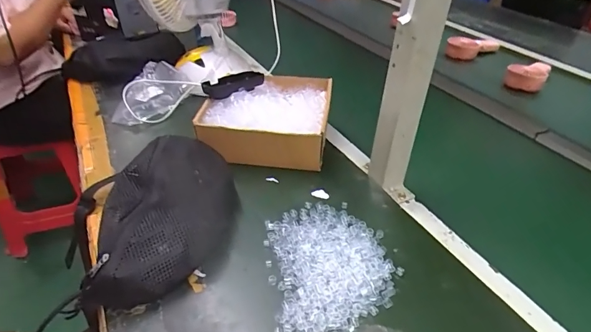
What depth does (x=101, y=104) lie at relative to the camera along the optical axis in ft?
2.628

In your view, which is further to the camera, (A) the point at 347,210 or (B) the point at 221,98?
(B) the point at 221,98

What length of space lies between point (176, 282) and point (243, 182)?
193mm

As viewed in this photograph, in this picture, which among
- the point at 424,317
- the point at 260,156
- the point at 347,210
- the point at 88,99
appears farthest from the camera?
the point at 88,99

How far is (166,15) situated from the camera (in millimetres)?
763

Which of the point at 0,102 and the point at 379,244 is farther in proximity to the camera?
the point at 0,102

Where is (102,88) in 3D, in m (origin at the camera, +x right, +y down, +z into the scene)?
(-0.415, -0.167, 0.842)

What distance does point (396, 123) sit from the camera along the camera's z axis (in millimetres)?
559

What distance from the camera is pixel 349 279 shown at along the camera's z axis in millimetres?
443

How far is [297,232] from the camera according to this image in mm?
513

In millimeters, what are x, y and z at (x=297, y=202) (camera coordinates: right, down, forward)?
(2, 52, 558)

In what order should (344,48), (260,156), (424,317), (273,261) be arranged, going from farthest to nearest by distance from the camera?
(344,48), (260,156), (273,261), (424,317)

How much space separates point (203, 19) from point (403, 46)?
0.465 metres

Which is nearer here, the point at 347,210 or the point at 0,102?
the point at 347,210

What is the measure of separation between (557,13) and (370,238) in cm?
151.6

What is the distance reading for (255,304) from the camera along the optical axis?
43.3 cm

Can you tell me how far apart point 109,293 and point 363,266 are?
281 mm

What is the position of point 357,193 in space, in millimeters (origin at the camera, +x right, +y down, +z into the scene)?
(90, 40, 583)

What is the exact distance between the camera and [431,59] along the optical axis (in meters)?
0.501

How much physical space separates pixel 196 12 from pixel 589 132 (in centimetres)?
99.8

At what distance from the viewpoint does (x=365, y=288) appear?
44.1cm

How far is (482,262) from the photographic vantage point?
49.8 cm

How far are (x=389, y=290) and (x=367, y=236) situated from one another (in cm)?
7.7
